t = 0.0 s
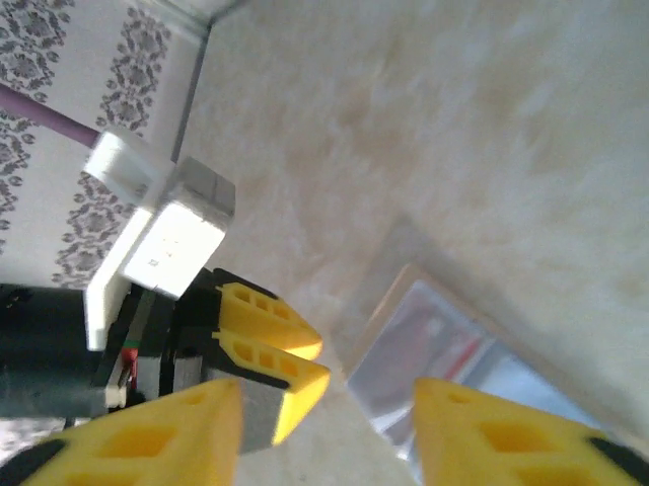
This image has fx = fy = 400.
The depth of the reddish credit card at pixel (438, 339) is 25 centimeters.
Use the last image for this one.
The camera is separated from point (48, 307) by 17 centimeters.
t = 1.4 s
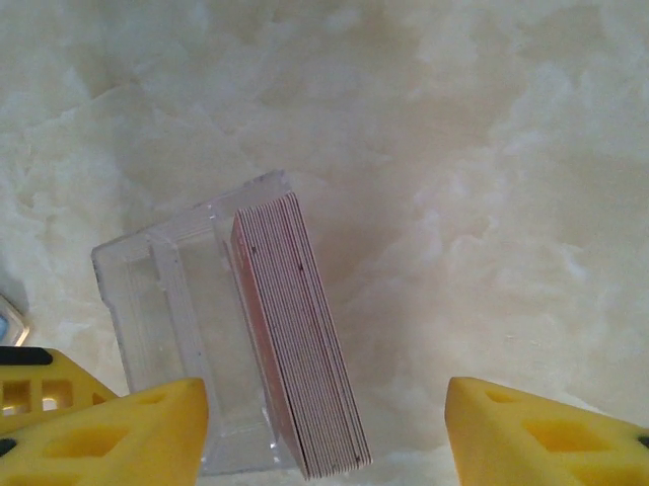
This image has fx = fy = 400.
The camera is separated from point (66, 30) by 24 centimeters.
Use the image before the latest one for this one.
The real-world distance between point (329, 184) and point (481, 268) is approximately 16 centimeters.
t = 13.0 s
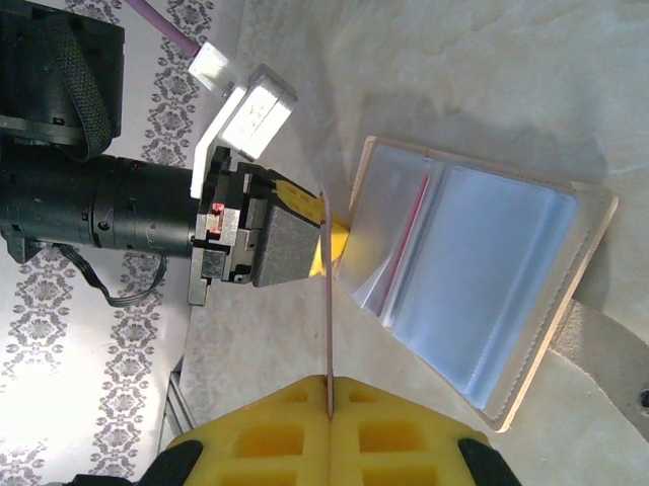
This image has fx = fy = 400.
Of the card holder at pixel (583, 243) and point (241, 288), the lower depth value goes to the card holder at pixel (583, 243).
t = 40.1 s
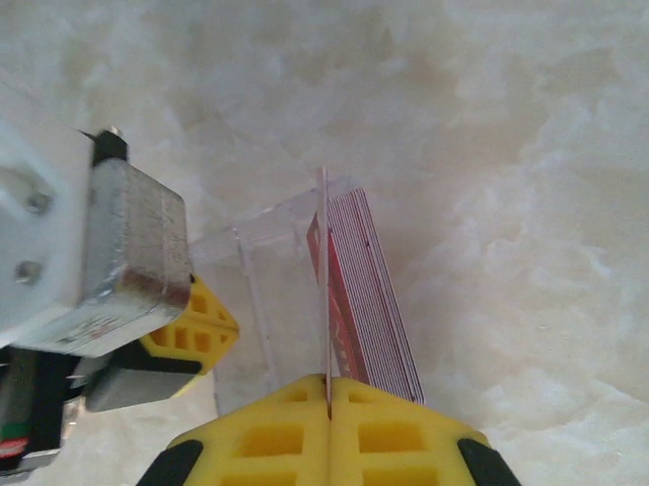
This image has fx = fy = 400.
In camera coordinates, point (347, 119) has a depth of 25 centimeters.
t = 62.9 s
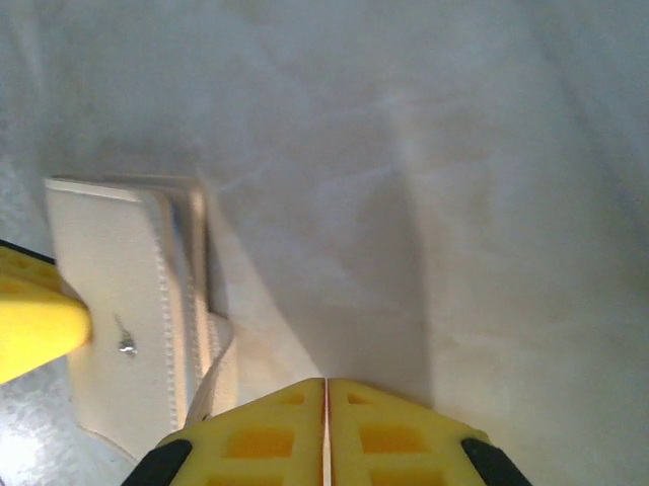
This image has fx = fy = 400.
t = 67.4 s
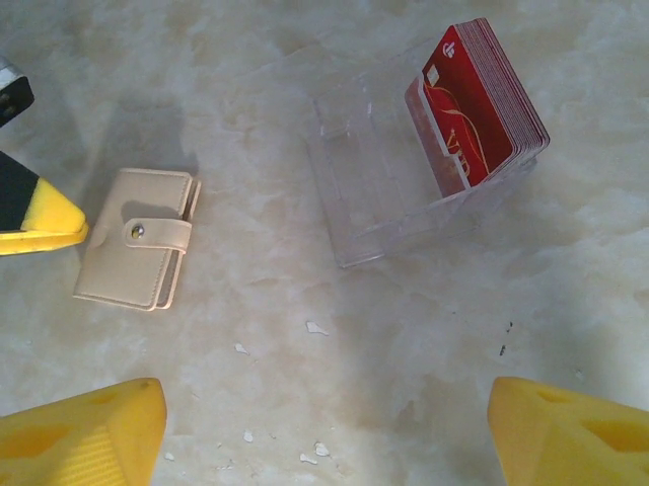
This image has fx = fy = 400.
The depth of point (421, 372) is 24 centimeters.
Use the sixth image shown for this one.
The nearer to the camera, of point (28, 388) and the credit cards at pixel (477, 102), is the credit cards at pixel (477, 102).
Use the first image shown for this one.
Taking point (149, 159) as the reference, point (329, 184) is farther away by 21 centimeters.
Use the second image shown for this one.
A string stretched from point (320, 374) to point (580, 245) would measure 13 centimeters.
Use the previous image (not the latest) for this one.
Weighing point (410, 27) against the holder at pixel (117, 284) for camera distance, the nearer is point (410, 27).
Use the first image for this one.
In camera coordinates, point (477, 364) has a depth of 23 centimeters.
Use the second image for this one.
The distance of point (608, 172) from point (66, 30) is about 30 centimeters.
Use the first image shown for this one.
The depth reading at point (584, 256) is 21 centimeters.
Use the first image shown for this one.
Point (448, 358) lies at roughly 25 centimeters from the camera.
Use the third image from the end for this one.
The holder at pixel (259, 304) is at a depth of 25 centimeters.
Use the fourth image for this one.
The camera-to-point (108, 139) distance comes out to 11 centimeters.
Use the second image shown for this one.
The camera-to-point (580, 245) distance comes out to 18 centimeters.
